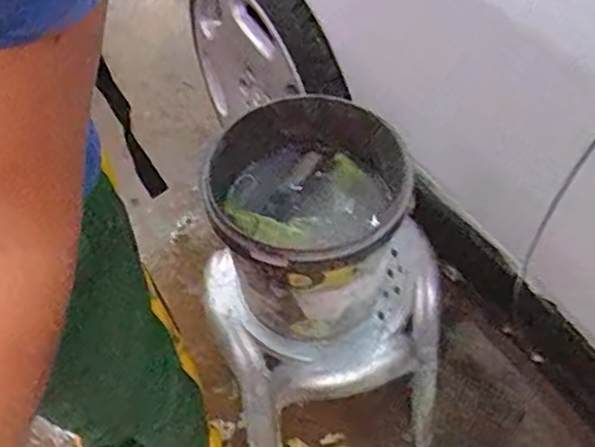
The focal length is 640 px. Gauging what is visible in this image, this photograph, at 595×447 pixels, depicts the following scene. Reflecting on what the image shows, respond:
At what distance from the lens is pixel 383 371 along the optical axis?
0.826 meters

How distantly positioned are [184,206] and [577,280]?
0.906 metres

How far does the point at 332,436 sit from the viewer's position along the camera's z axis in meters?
1.169

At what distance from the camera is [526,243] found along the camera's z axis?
2.608 ft

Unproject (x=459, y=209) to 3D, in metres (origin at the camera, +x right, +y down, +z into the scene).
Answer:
(0.220, -0.019, 0.874)

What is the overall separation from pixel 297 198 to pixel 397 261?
17.8 cm

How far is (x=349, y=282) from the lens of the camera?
694 millimetres

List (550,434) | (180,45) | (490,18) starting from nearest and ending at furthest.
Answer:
(490,18) → (550,434) → (180,45)

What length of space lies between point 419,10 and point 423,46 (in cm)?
4.5

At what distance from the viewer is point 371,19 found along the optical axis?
872 millimetres

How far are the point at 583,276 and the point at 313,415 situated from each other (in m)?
0.605

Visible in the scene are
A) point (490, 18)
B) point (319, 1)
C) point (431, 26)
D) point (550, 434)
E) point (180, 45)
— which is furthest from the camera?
point (180, 45)

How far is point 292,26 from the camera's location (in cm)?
100.1

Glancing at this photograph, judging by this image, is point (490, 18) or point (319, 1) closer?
point (490, 18)

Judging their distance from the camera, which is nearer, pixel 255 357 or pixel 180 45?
pixel 255 357

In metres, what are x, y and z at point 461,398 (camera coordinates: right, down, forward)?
(0.307, 0.328, 1.208)

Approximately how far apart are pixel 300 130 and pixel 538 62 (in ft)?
0.939

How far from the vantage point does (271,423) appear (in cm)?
101.2

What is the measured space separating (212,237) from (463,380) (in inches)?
23.47

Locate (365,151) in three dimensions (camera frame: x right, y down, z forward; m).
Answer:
(0.081, -0.085, 0.768)

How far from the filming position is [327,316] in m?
0.770

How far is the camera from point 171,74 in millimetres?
1615

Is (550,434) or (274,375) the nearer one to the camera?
(274,375)
